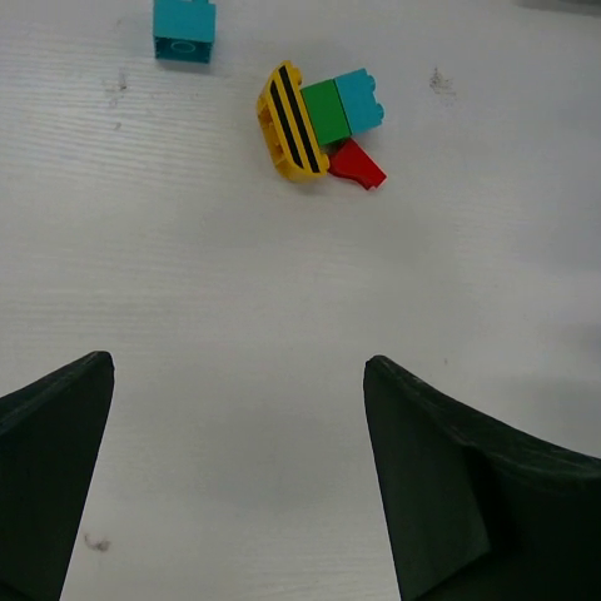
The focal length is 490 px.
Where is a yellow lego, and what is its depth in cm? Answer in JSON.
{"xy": [298, 157], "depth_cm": 26.4}
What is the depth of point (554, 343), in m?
0.337
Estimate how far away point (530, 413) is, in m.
0.340
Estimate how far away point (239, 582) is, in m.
0.319
